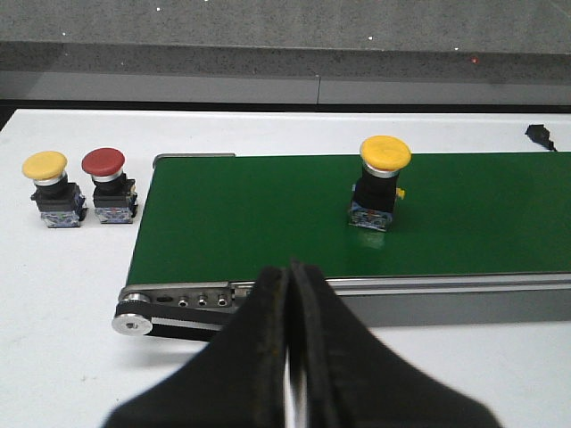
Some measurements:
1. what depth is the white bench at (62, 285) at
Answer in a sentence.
From where the picture was taken, the white bench at (62, 285) is about 40.1 cm away.
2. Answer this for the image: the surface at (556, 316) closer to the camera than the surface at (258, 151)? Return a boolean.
true
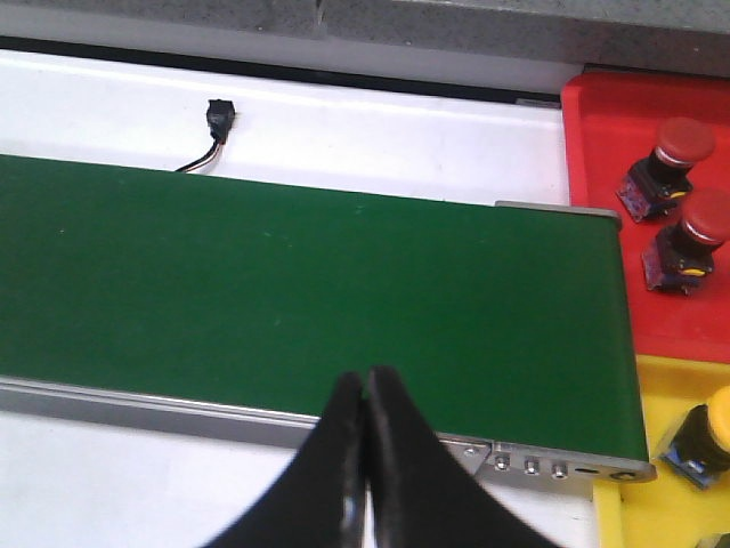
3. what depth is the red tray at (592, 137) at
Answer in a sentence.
From where the picture was taken, the red tray at (592, 137) is about 47.9 cm away.
